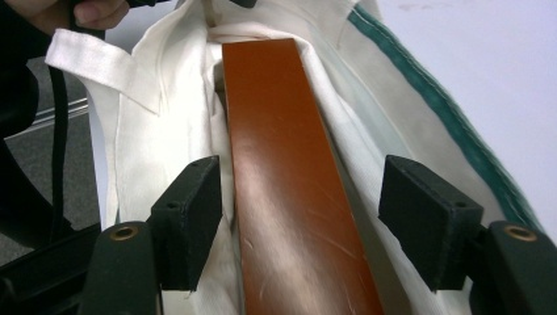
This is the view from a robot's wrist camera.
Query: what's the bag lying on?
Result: it looks like it's on a smooth white surface, maybe a tabletop.
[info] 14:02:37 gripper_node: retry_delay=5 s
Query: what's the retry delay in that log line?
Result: the retry delay is 5 s.
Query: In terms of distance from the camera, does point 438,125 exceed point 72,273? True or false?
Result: false
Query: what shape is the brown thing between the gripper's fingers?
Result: it's a long, straight-edged rectangular block.
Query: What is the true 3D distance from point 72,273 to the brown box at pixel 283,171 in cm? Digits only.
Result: 35.3
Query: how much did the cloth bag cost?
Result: can't tell from a photo
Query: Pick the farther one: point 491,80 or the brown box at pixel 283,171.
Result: point 491,80
